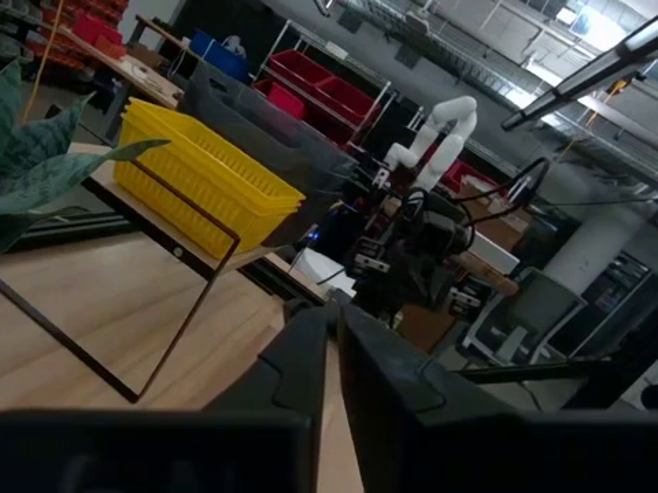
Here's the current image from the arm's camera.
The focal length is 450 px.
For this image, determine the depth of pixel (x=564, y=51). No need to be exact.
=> about 3.9 m
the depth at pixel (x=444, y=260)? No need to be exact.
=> about 0.6 m
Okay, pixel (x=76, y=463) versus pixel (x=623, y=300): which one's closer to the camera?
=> pixel (x=76, y=463)
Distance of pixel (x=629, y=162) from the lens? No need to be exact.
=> about 4.2 m
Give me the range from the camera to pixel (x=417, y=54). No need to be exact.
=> about 4.7 m
